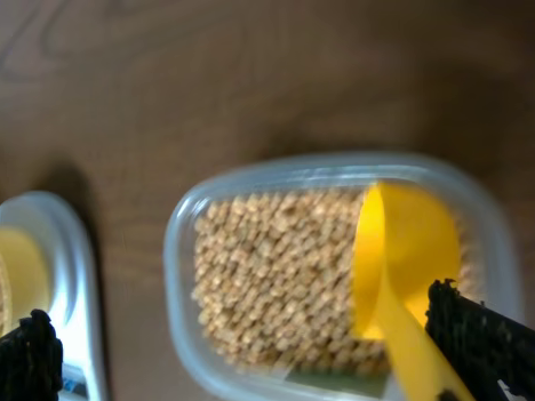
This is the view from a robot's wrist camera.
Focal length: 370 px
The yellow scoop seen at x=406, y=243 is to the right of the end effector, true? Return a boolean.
true
